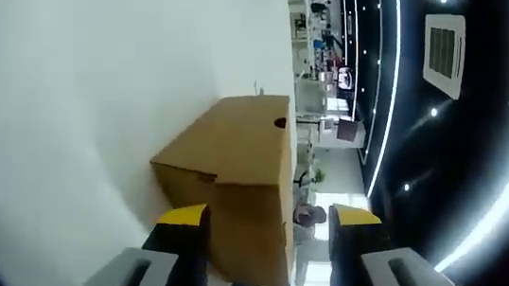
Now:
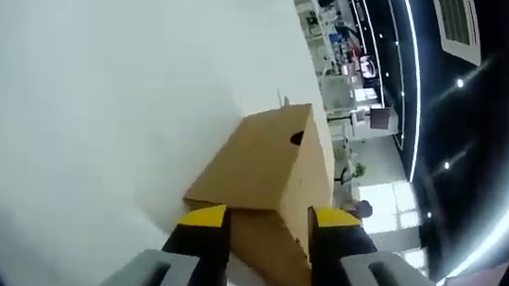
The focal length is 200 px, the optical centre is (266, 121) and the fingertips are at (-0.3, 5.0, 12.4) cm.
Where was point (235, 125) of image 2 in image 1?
[210, 104]
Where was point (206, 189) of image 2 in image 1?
[176, 156]
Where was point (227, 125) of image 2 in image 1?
[202, 103]
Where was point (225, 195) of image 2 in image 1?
[197, 164]
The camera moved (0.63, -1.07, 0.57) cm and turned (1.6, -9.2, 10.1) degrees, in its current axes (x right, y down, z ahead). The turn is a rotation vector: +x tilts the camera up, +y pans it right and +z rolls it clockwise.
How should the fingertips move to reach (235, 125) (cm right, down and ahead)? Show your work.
Match in image 1: (210, 104)
Lens distortion: small
Without the rotation = (210, 104) rotated by (-1.6, 9.2, -10.1) degrees = (242, 117)
Parallax in y = 117 - 125 = -8 px, too small to triangulate
Estimated depth: about 25.0 cm
Right of the camera = (x - centre x) * depth / focal length = (235 - 266) * 25.0 / 200 = -3.9 cm
Down from the camera = (y - centre y) * depth / focal length = (125 - 121) * 25.0 / 200 = 0.5 cm
From the fingertips = (right, down, depth) - fingertips = (-3.9, 0.5, 25.0) - (-0.3, 5.0, 12.4) = (-3.6, -4.5, 12.6) cm
Between the fingers? no
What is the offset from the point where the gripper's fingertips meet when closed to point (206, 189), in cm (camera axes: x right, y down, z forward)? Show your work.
Match in image 1: (176, 156)
Lens distortion: too large to triangulate
Estimated depth: about 15.5 cm
Right of the camera: about -5.0 cm
Down from the camera: about 5.7 cm
From the fingertips = (right, down, depth) - fingertips = (-5.0, 5.7, 15.5) - (-0.3, 5.0, 12.4) = (-4.7, 0.7, 3.1) cm
Between the fingers? no
